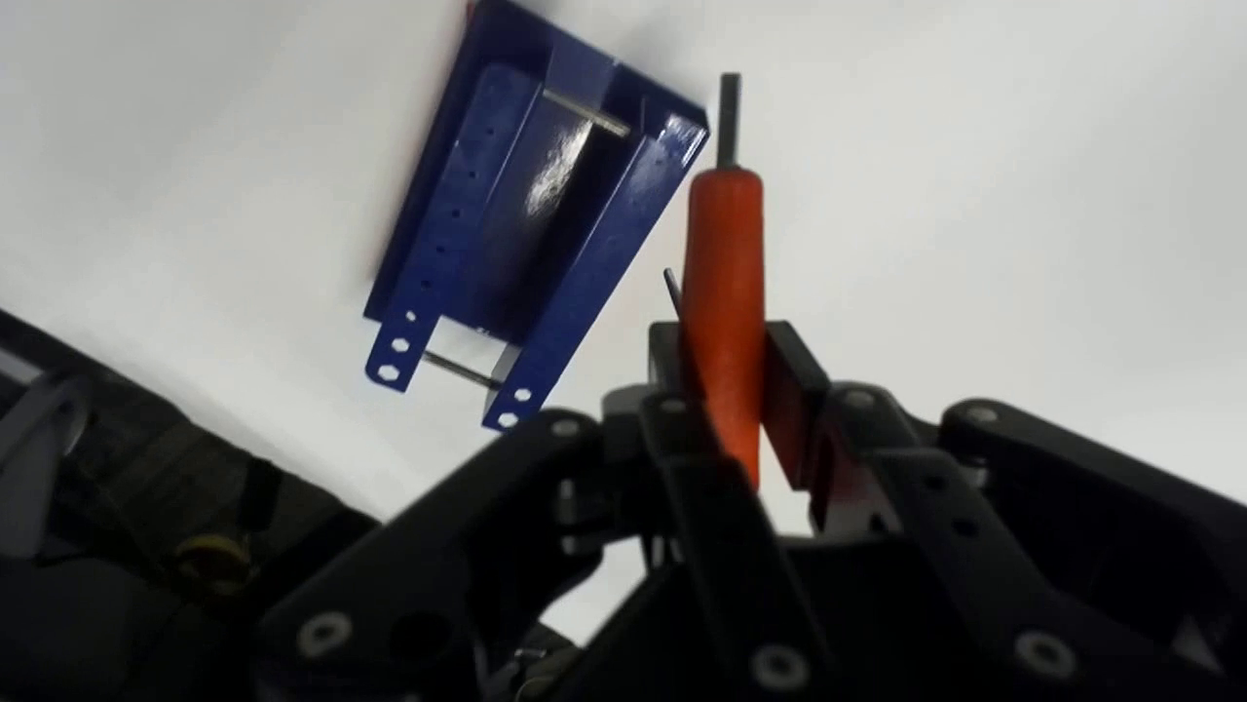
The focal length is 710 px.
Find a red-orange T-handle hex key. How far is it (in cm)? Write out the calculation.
Pixel: (721, 298)
Endpoints: (683, 281), (763, 281)
Span in pixels = 763 - 683 = 80 px
Real span ≈ 1.8 cm
Depth = focal length × real span / span in pixels = 710 × 1.8 / 80 = 16.0 cm
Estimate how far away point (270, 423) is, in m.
0.505
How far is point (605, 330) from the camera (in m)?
0.442
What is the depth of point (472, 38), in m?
0.343
